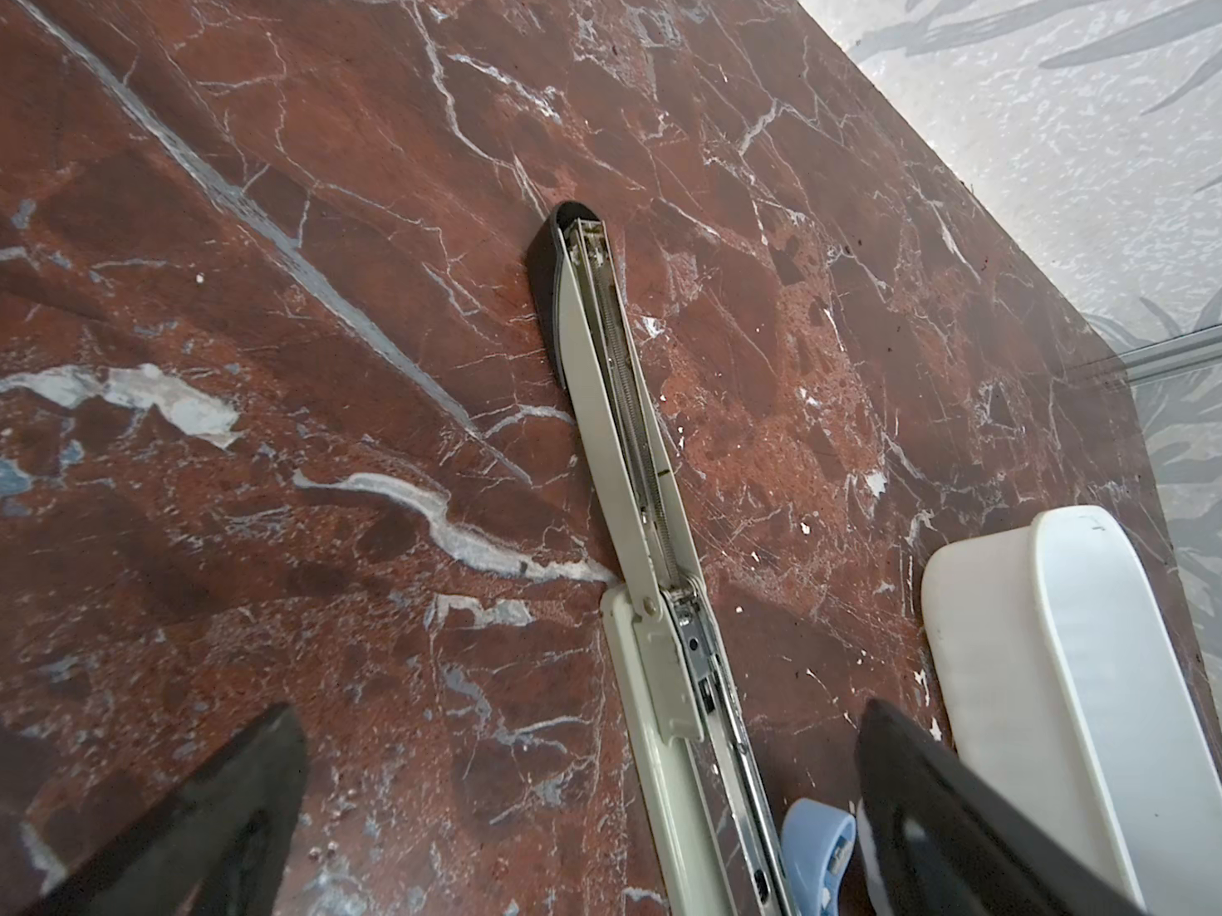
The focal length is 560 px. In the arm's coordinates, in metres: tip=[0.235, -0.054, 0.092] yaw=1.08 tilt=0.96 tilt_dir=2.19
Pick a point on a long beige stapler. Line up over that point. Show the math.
Long beige stapler: pixel (625, 453)
Where the gripper would land: (410, 698)
Error right in the picture ≈ 0.062 m
Error up in the picture ≈ 0.074 m
Picture right, in the arm's axes = (cos(yaw), sin(yaw)) = (cos(1.08), sin(1.08)) = (0.471, 0.882)
Picture up, in the arm's axes = (-sin(yaw), cos(yaw)) = (-0.882, 0.471)
Move = error right × picture right + error up × picture up = 0.062 × (0.471, 0.882) + 0.074 × (-0.882, 0.471) = (-0.036, 0.090) m
Target = tip + move = (0.235, -0.054) + (-0.036, 0.090) = (0.199, 0.036) m
Length of the move = √((-0.036)² + 0.090²) = 0.097 m
Lined up already (within 0.02 m)? 0.097 ≥ 0.02, so no
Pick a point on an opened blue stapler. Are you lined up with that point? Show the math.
Opened blue stapler: pixel (815, 846)
Where the gripper would land: (410, 698)
Error right in the picture ≈ 0.127 m
Error up in the picture ≈ -0.044 m
Picture right, in the arm's axes = (cos(yaw), sin(yaw)) = (cos(1.08), sin(1.08)) = (0.471, 0.882)
Picture up, in the arm's axes = (-sin(yaw), cos(yaw)) = (-0.882, 0.471)
Move = error right × picture right + error up × picture up = 0.127 × (0.471, 0.882) + (-0.044) × (-0.882, 0.471) = (0.099, 0.091) m
Target = tip + move = (0.235, -0.054) + (0.099, 0.091) = (0.334, 0.037) m
Length of the move = √(0.099² + 0.091²) = 0.134 m
Lined up (within 0.02 m)? 0.134 ≥ 0.02, so no
